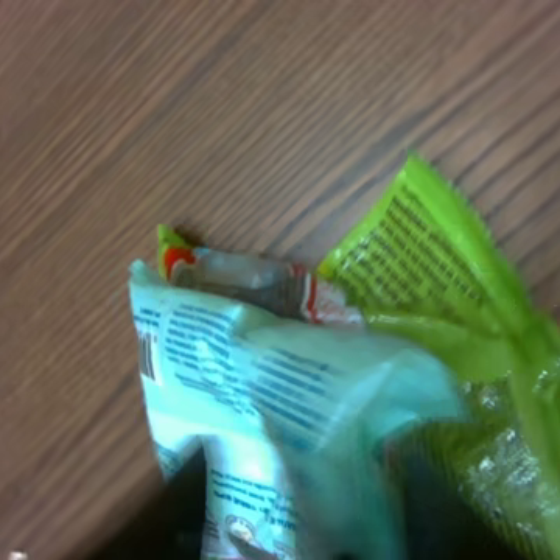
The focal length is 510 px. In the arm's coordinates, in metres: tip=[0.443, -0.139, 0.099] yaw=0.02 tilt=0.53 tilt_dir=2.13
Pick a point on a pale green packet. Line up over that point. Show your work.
Pale green packet: at (517, 355)
Spot straight below the gripper: (383, 373)
Offset right in the picture ≈ 0.046 m
Offset up in the picture ≈ 0.011 m
Picture right, in the arm's axes = (cos(yaw), sin(yaw)) = (cos(0.02), sin(0.02)) = (1.000, 0.020)
Picture up, in the arm's axes = (-sin(yaw), cos(yaw)) = (-0.020, 1.000)
Move = offset right × picture right + offset up × picture up = 0.046 × (1.000, 0.020) + 0.011 × (-0.020, 1.000) = (0.046, 0.012) m
Goal = tip + move = (0.443, -0.139) + (0.046, 0.012) = (0.489, -0.127) m
Distance to move = √(0.046² + 0.012²) = 0.048 m
Lined up before the move (within 0.02 m)? 0.048 ≥ 0.02, so no
